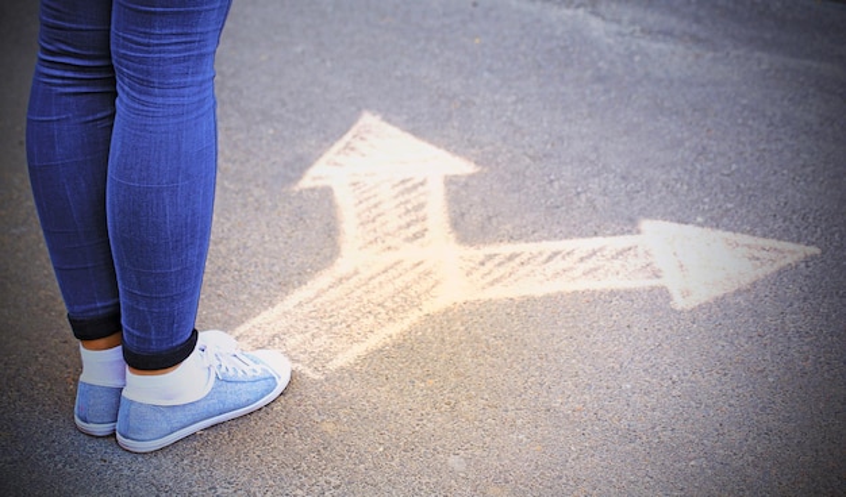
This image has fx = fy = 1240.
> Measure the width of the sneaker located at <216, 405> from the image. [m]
0.11 metres.
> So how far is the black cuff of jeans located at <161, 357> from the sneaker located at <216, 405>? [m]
0.13 metres.
